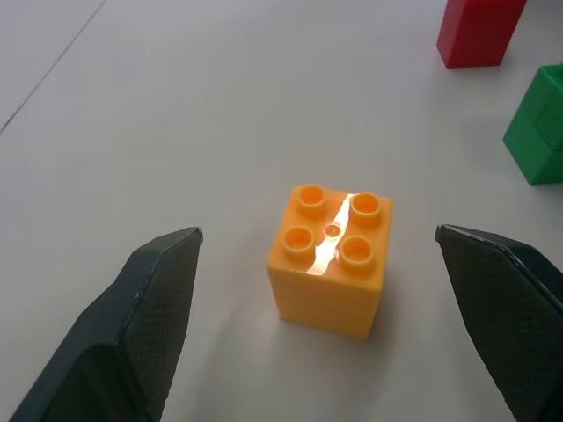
For the yellow-orange cube seen at (327, 258), the stationary target, which direction must the green cube seen at (540, 163) be moved horizontally in the image?
a) right b) left
b
To bring the green cube seen at (540, 163) over to the yellow-orange cube seen at (327, 258), does the robot need to move it down or up in the image?
a) down b) up
a
Is the width of the yellow-orange cube seen at (327, 258) smaller than 0.7 inches?
a) Yes b) No
b
